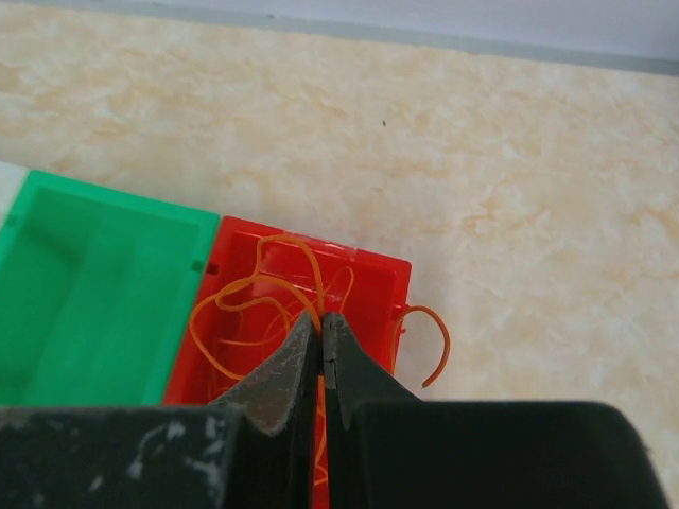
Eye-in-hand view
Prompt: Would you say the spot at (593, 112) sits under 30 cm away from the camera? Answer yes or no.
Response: no

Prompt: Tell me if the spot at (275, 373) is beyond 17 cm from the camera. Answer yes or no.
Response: no

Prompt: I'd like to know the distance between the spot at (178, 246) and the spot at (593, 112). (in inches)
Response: Close to 15.3 in.

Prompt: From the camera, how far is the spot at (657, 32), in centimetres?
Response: The depth is 44.1 cm.

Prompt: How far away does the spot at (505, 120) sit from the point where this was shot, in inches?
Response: Close to 16.4 in.

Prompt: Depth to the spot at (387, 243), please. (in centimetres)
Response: 36.8 cm or so.

